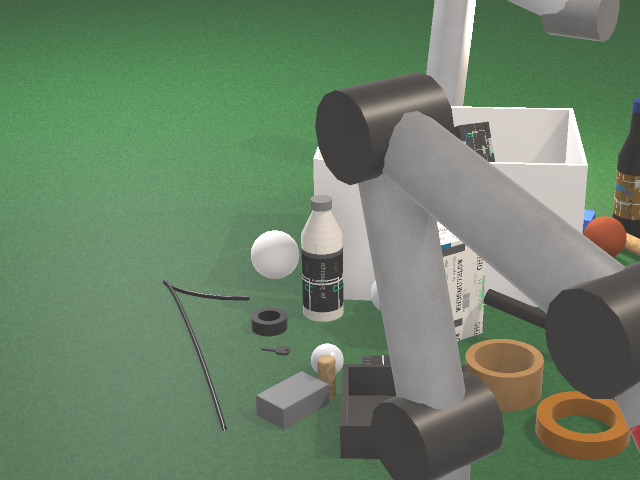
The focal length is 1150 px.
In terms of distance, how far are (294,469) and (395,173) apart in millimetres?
456

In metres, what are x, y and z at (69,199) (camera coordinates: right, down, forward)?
(-0.456, -0.074, 2.087)

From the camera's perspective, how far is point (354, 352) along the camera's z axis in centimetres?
155.5

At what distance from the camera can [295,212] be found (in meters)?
2.011

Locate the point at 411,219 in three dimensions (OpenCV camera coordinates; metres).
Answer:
(0.082, -0.018, 1.032)

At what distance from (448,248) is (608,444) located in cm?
33.7

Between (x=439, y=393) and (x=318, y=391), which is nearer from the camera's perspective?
(x=439, y=393)

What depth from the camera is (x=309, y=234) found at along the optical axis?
5.228ft

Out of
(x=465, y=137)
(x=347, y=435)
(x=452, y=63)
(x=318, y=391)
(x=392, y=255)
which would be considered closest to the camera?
(x=392, y=255)

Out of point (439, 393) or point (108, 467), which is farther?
point (108, 467)

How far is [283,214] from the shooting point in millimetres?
2004

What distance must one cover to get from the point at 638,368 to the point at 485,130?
3.012ft

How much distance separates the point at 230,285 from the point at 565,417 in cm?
57.9

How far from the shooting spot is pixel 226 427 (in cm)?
138.8

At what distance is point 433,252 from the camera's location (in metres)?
1.046

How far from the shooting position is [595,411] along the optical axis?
1.392m

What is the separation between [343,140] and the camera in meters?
1.025
